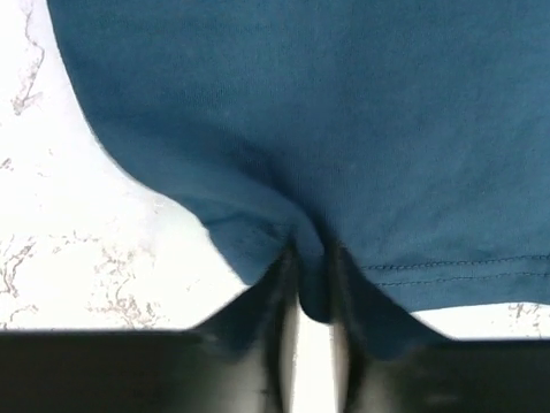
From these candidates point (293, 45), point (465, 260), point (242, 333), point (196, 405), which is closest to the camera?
point (196, 405)

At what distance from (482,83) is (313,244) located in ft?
0.236

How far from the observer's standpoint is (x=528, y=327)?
16.4cm

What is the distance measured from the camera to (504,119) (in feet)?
0.430

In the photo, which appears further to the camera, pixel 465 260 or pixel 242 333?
pixel 465 260

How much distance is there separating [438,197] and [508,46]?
49 millimetres

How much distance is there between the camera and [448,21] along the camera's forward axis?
0.121m

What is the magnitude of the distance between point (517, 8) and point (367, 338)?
104 millimetres

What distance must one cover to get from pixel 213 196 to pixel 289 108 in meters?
0.036

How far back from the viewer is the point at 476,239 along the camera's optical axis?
5.73 inches

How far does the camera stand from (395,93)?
13.0cm

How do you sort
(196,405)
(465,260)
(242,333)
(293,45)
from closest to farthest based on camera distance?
(196,405) < (242,333) < (293,45) < (465,260)

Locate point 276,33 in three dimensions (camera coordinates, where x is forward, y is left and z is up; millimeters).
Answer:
(125, -1, 48)

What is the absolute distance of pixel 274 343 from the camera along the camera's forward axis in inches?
3.00

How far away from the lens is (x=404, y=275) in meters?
0.151

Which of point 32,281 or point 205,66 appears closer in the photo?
point 205,66

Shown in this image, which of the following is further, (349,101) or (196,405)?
(349,101)

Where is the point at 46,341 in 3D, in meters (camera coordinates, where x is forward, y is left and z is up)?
(0.036, 0.017, -0.010)

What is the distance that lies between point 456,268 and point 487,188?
30 mm

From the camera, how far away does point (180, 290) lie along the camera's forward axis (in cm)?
16.0

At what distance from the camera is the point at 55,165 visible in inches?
5.64

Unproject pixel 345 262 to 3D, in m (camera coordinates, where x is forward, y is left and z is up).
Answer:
(0.125, -0.020, -0.016)

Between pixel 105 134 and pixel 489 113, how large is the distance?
0.115 meters
